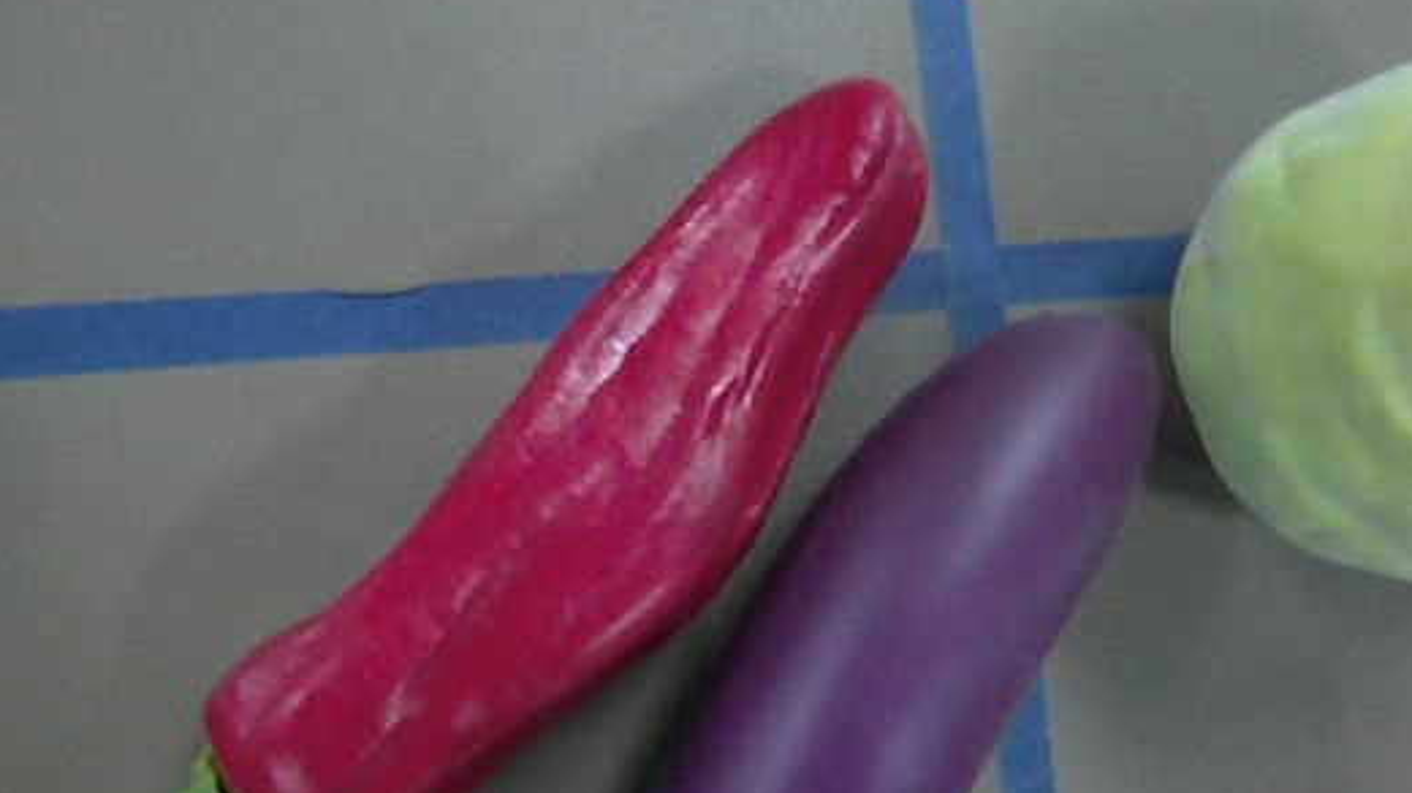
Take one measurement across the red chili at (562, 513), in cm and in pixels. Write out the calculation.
Physical size ≈ 3.5 cm
Edges: (485, 438), (678, 625)
Apparent size = √((678 - 485)² + (625 - 438)²) = 269 px
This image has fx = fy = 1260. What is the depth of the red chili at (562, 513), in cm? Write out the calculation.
Distance from the camera = focal length × physical size / apparent size = 1260 × 3.5 / 269 = 16.4 cm
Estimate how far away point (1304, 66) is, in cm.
22.0
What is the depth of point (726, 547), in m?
0.167
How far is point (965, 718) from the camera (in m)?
0.168
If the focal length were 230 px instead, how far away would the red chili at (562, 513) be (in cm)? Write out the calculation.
Distance from the camera = focal length × physical size / apparent size = 230 × 3.5 / 269 = 3.0 cm
